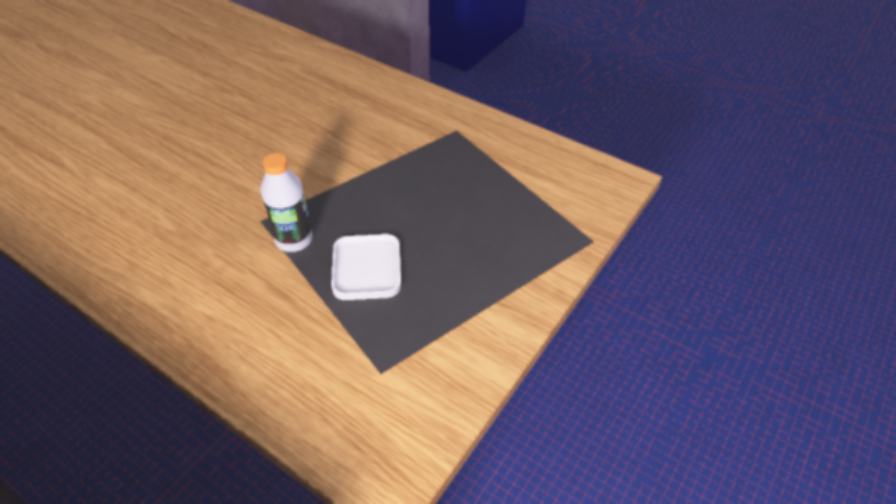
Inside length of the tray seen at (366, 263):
10.3cm
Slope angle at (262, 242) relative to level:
0°
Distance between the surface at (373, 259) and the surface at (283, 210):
14.2cm
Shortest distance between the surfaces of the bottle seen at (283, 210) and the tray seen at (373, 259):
4.1cm
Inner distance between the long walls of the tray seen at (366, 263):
8.8cm
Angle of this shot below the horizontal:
48°
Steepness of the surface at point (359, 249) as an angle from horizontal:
0°
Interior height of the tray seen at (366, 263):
0.9cm
